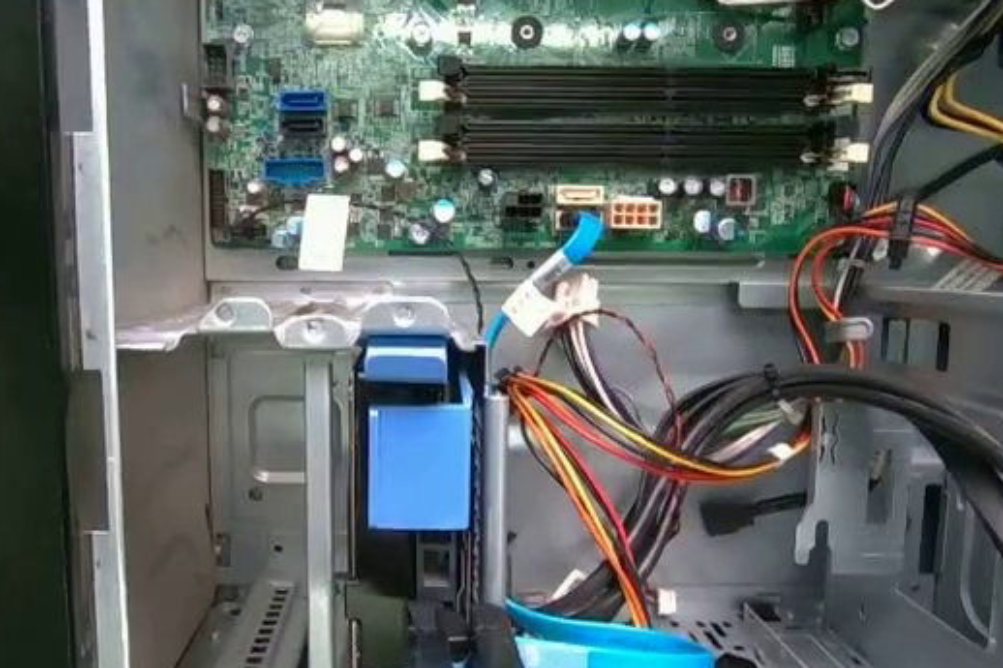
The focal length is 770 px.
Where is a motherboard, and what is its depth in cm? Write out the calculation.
Position in the image: (488, 53)
Edges: (204, 60), (860, 60)
Size in the image = 860 − 204 = 656 px
True size ≈ 24.2 cm
Depth = focal length × true size / size in the image = 770 × 24.2 / 656 = 28.4 cm
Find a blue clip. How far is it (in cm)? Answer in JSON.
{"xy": [612, 643], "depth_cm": 19.8}
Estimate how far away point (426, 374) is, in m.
0.15
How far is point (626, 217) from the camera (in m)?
0.28
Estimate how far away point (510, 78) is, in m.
0.28
